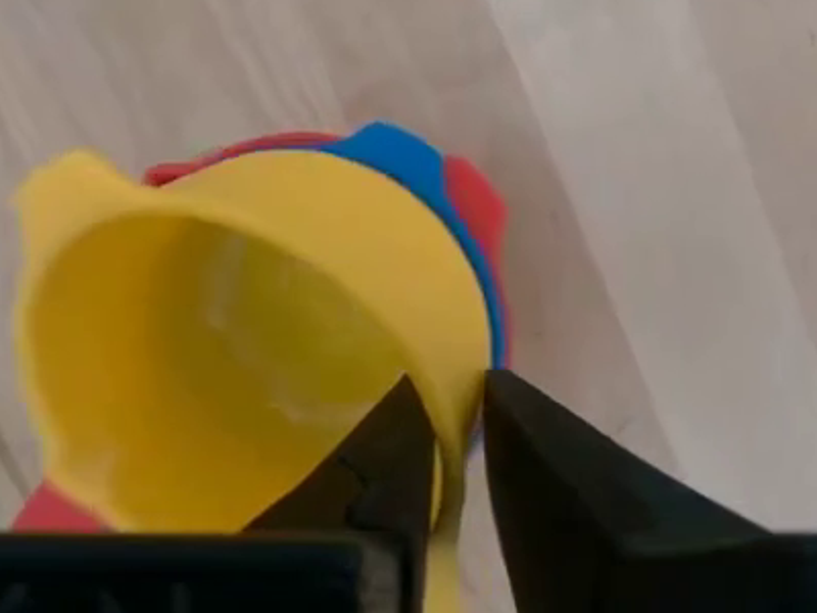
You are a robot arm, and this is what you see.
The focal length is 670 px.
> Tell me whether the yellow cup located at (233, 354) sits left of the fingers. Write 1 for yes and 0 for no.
1
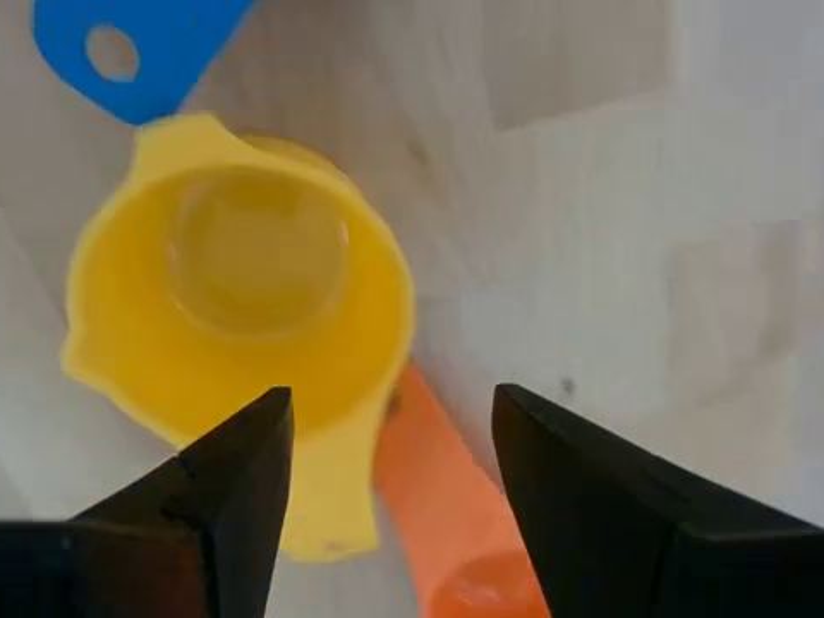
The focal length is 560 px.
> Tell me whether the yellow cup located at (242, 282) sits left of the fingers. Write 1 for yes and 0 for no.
1
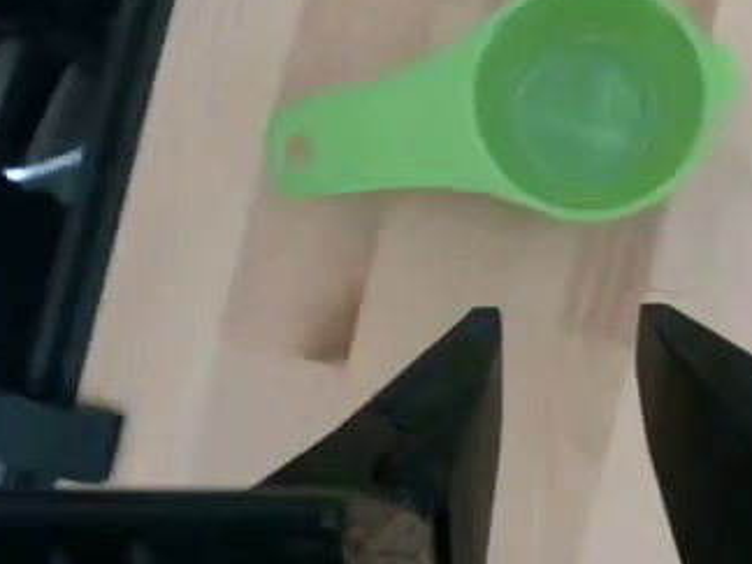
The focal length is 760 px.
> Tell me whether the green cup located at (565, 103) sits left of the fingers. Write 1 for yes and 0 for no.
0
